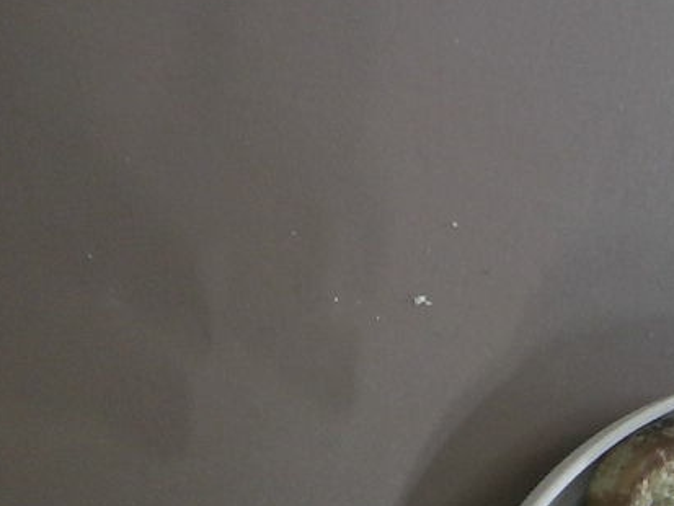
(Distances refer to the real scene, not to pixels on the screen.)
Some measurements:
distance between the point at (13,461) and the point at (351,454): 9 centimetres
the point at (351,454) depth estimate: 22 centimetres
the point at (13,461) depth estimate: 20 centimetres
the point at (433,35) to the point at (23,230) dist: 12 centimetres
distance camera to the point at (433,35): 21 centimetres
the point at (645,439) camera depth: 22 centimetres
